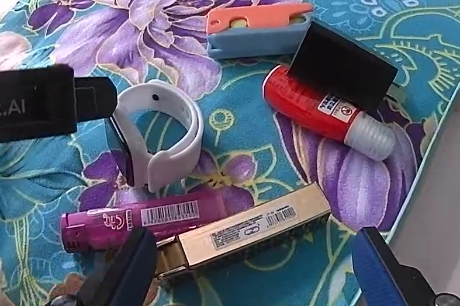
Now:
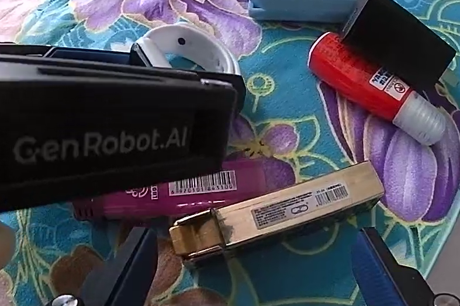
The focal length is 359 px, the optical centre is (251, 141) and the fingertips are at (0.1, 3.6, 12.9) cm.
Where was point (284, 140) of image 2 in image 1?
[244, 169]
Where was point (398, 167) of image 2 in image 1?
[351, 184]
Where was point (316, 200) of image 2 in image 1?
[266, 221]
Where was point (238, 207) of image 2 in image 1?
[199, 232]
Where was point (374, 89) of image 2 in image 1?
[323, 114]
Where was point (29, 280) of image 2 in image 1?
out of view
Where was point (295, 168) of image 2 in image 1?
[254, 194]
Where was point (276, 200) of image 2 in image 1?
[231, 224]
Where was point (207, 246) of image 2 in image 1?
[173, 267]
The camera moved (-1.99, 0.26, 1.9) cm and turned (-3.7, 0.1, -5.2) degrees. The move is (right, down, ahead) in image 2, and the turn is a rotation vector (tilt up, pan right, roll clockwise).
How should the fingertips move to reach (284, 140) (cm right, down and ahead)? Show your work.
Match in image 1: (244, 169)
Lens distortion: small
With the camera's turn undone = (244, 169) rotated by (3.7, -0.1, 5.2) degrees = (242, 145)
Parallax in x = 242 − 284 = -42 px
Pixels from centre = 242 − 251 = -9 px
Depth = (focal length × move right − pixels from centre × move ahead) ÷ parallax = (359 × (-1.99) − (-9) × 1.9) ÷ (-42) = (-714.41 − (-17.1)) ÷ (-42) = -697.31 ÷ (-42) = 16.6 cm
Right of the camera = (x − centre x) × depth ÷ focal length = (284 − 251) × 16.6 ÷ 359 = 1.5 cm
Down from the camera = (y − centre y) × depth ÷ focal length = (140 − 141) × 16.6 ÷ 359 = 0.0 cm
From the fingertips = (right, down, depth) − fingertips = (1.5, 0.0, 16.6) − (0.1, 3.6, 12.9) = (1.4, -3.6, 3.7) cm
Would the fingertips close on that exact spot? no
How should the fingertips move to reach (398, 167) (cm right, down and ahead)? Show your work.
Match in image 1: (351, 184)
Lens distortion: too large to triangulate
Depth ≈ 15.6 cm
Right of the camera ≈ 6.8 cm
Down from the camera ≈ 1.2 cm
From the fingertips = (right, down, depth) − fingertips = (6.8, 1.2, 15.6) − (0.1, 3.6, 12.9) = (6.7, -2.4, 2.7) cm
Would the fingertips close on that exact spot? no
